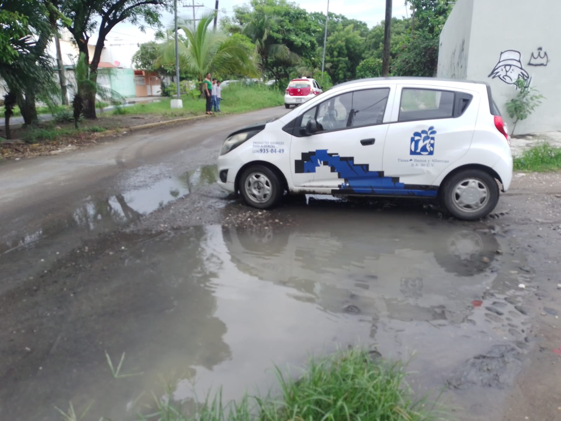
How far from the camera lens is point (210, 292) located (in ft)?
14.8

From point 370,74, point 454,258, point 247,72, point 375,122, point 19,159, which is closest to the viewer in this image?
point 454,258

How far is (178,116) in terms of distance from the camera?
69.5ft

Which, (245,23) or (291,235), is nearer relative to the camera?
(291,235)

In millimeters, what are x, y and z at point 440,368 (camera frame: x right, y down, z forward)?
(1108, 1088, 3371)

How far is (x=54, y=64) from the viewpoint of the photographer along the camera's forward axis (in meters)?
12.7

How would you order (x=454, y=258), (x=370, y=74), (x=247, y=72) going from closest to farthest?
(x=454, y=258)
(x=247, y=72)
(x=370, y=74)

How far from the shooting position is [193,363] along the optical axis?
3.45 metres

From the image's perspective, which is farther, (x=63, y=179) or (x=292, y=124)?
(x=63, y=179)

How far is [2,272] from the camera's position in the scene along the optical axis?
5074 mm

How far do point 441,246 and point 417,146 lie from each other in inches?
54.6

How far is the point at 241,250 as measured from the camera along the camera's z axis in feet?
18.3

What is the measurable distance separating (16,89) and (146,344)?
10574 millimetres

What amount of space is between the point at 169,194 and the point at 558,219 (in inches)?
225

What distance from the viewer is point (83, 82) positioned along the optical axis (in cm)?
1405

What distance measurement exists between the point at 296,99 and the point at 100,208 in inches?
925

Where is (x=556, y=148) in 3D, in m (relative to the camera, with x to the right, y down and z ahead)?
(5.54, -1.24, 9.79)

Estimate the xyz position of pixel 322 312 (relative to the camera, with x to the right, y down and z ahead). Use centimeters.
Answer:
(35, 86, 412)

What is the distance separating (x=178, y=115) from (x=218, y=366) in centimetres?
1903

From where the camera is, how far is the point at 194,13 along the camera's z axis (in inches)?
1029

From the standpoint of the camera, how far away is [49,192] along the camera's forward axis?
816 cm

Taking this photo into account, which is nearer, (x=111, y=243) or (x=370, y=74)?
(x=111, y=243)

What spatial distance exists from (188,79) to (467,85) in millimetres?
36538
